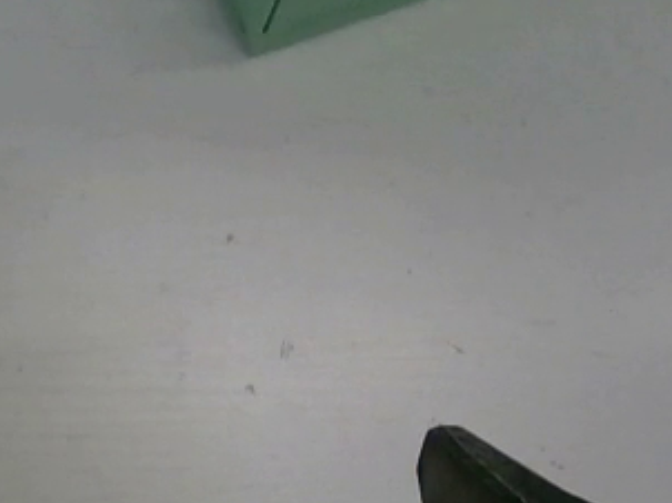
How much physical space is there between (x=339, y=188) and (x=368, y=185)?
0.012 m

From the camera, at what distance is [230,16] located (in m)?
0.342

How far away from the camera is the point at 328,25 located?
1.135 ft

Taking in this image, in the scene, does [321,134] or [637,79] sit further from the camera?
[637,79]

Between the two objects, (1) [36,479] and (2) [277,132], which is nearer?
(1) [36,479]

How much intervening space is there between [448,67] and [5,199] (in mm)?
181

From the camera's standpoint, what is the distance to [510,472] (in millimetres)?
119

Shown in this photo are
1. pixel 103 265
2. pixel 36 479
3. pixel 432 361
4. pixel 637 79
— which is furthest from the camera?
pixel 637 79

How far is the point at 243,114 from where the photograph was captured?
0.332m

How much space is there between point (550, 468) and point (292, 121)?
0.161 metres

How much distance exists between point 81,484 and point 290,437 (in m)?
0.074

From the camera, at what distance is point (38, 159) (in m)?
0.303

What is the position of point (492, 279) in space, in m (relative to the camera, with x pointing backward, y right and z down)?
(-0.344, 0.059, 0.011)

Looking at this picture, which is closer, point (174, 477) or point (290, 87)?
point (174, 477)

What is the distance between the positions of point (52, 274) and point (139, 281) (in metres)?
0.030

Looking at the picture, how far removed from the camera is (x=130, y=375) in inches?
11.45

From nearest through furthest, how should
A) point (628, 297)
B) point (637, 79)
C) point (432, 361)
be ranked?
point (432, 361), point (628, 297), point (637, 79)

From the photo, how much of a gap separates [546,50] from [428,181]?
3.23 inches

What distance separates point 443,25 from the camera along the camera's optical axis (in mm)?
371

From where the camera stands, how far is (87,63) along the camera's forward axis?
31.9cm

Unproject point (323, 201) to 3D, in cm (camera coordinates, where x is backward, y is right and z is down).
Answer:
(-33.2, -0.5, -1.8)

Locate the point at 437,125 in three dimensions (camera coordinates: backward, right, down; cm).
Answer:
(-35.6, 3.8, -4.8)

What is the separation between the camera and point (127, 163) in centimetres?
31.3
